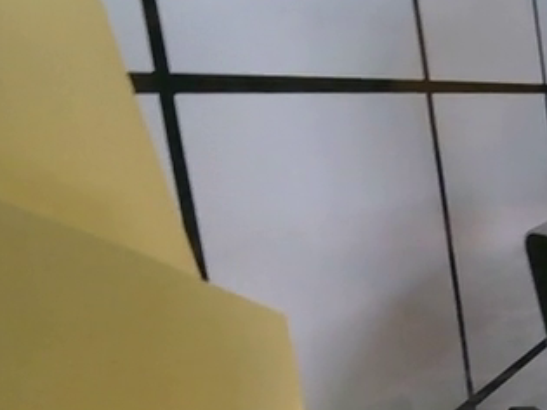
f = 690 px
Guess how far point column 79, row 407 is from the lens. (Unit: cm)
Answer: It's 11.2 centimetres away.
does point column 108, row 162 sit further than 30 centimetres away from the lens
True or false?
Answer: False.
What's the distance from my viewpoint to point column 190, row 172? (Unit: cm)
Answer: It's roughly 13.6 centimetres from the lens.
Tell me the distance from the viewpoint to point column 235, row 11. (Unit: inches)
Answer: Around 5.9 inches.
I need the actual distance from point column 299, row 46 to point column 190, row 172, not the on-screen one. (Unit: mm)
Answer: I'd say 47 millimetres.
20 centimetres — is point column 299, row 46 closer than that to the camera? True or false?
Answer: True.
